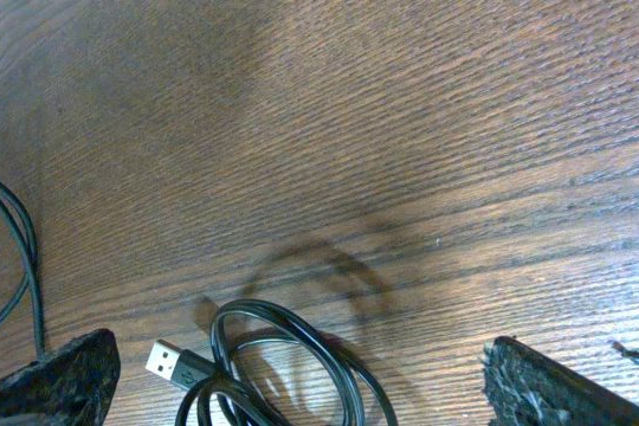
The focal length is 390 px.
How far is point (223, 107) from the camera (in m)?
0.15
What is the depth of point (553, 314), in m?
0.11
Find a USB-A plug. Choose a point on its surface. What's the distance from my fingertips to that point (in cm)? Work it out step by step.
Where the fingertips would meet: pixel (305, 353), depth: about 9.5 cm
USB-A plug: pixel (182, 367), depth: about 15.1 cm
Forward = object depth - fingertip depth = 15.1 - 9.5 = 5.6 cm
Right of the fingertips: about -4.9 cm
Down from the fingertips: about 2.6 cm
Distance = sqrt(forward^2 + right^2 + down^2) = sqrt(5.6^2 + (-4.9)^2 + 2.6^2) = 7.9 cm
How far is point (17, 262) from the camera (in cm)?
21.2
